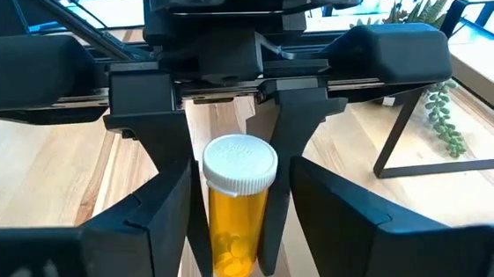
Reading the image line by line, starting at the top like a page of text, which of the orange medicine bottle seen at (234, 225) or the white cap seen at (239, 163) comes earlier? the white cap
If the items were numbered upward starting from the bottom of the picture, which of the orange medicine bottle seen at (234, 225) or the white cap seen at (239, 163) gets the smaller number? the orange medicine bottle
